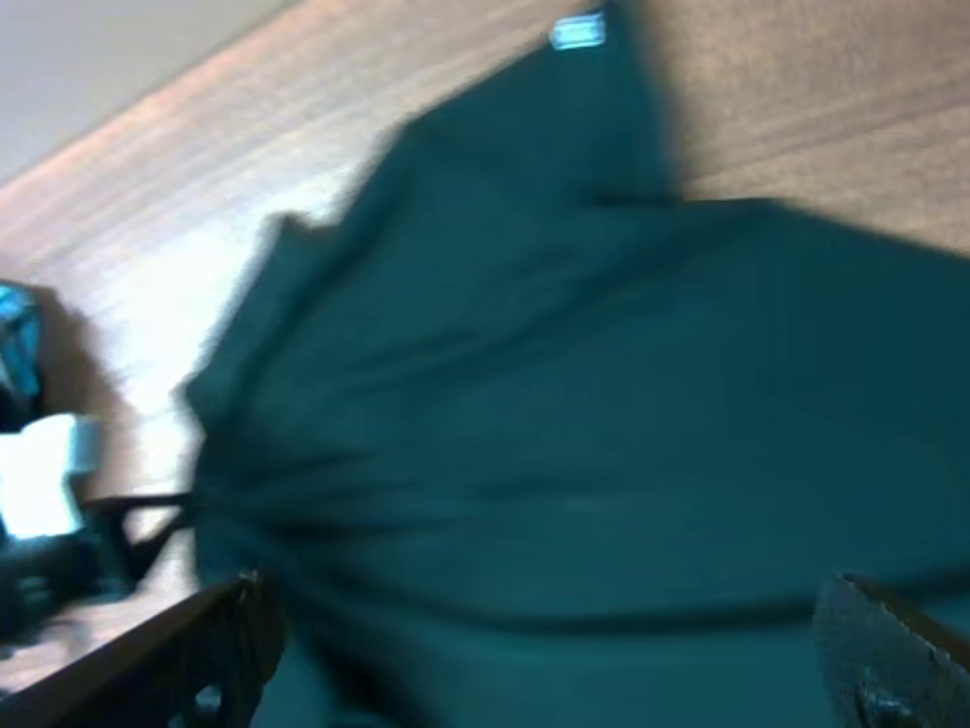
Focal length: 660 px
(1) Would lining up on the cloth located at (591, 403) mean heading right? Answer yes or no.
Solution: Yes
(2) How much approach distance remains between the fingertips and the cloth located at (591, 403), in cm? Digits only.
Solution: 26.6
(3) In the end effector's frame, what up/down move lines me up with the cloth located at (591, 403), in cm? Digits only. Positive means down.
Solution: 11.0
